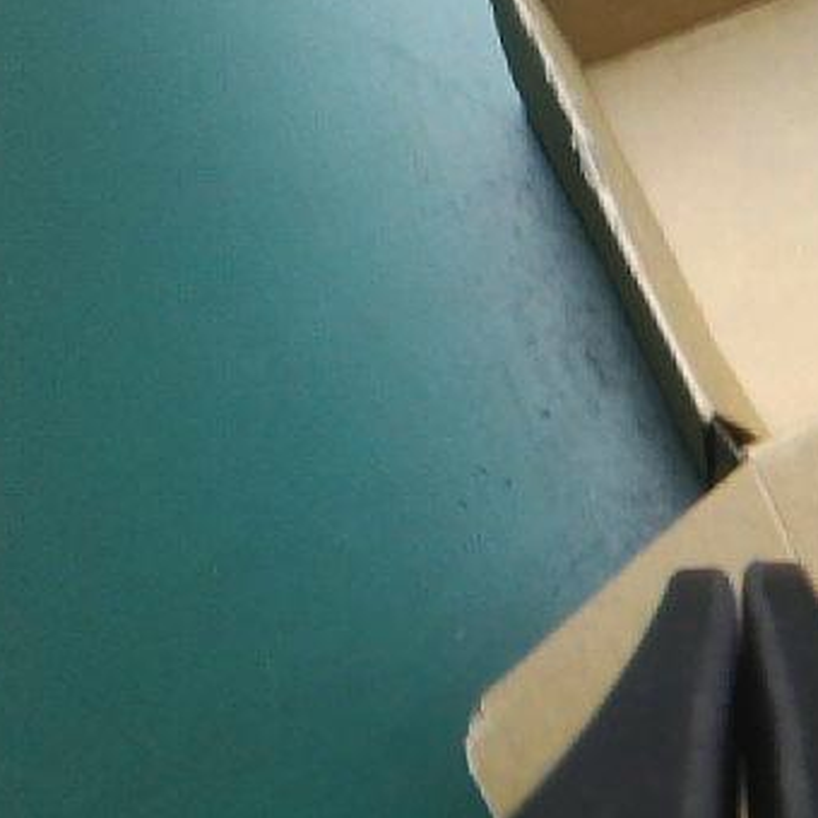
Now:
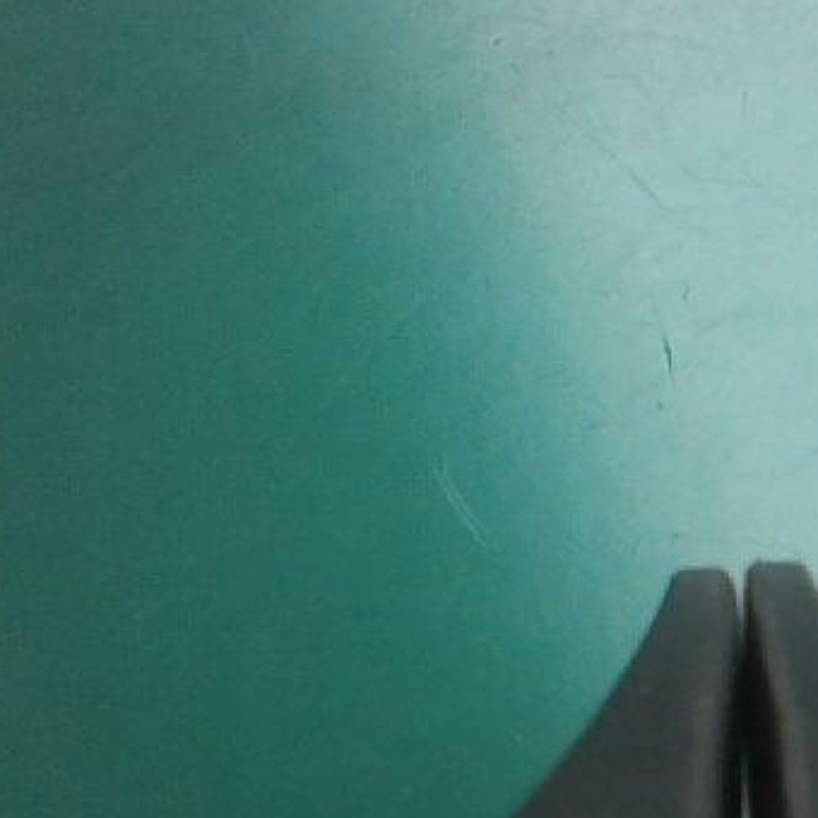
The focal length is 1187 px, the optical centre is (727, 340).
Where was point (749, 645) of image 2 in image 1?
on the gripper
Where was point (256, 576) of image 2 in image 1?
out of view
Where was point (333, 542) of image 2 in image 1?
out of view
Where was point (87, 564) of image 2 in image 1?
out of view
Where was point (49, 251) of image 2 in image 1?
out of view
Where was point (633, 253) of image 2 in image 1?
out of view
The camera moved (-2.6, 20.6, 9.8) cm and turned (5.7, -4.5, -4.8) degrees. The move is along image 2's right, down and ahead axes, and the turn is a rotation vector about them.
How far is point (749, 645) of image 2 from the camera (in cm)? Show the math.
In image 1: it moves with the camera, so can't triangulate
Depth by eye ~ 9.9 cm
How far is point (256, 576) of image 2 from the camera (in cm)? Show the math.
In image 1: out of view, so can't triangulate
Depth by eye ~ 23.3 cm
